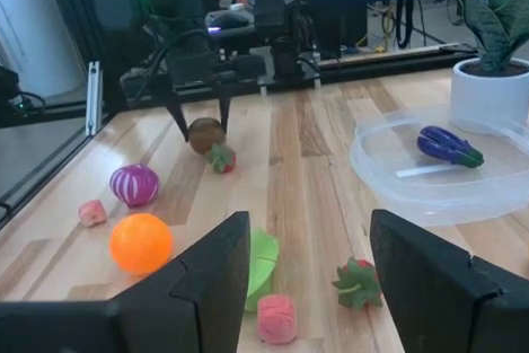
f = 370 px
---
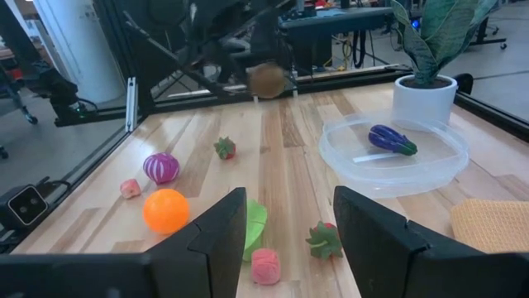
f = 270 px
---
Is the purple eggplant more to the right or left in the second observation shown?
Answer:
right
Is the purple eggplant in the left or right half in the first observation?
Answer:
right
